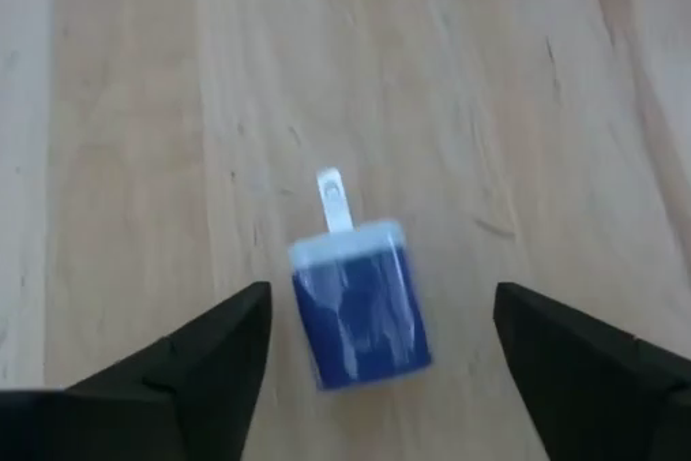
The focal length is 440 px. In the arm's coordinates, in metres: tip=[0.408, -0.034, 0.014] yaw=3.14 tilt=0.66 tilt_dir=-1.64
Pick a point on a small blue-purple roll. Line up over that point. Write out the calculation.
Small blue-purple roll: at (360, 304)
Where the gripper would land: (382, 297)
Offset right in the picture: about -0.006 m
Offset up in the picture: about -0.002 m
Picture right, in the arm's axes = (cos(yaw), sin(yaw)) = (cos(3.14), sin(3.14)) = (-1.000, 0.002)
Picture up, in the arm's axes = (-sin(yaw), cos(yaw)) = (-0.002, -1.000)
Move = offset right * picture right + offset up * picture up = -0.006 * (-1.000, 0.002) + (-0.002) * (-0.002, -1.000) = (0.006, 0.002) m
New position = tip + move = (0.408, -0.034) + (0.006, 0.002) = (0.414, -0.032) m
Distance to move = sqrt(0.006^2 + 0.002^2) = 0.006 m
Lined up to begin with (within 0.02 m)? 0.006 < 0.02, so yes
